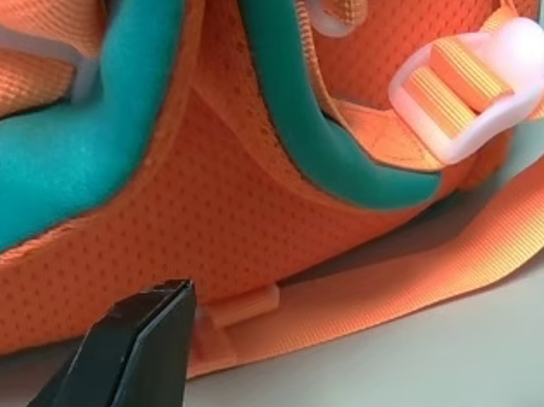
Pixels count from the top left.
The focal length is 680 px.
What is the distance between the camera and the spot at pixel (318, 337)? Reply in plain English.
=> The spot at pixel (318, 337) sits 19.7 centimetres from the camera.
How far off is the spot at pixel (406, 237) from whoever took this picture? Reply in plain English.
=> The spot at pixel (406, 237) is at a depth of 23.7 centimetres.
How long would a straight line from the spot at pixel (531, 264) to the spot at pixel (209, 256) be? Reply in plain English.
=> The distance from the spot at pixel (531, 264) to the spot at pixel (209, 256) is 11.1 centimetres.
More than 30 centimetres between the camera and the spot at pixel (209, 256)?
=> no
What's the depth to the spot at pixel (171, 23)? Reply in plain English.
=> Along the camera's viewing axis, the spot at pixel (171, 23) is 12.4 centimetres out.
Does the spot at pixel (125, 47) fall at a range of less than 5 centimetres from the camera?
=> no
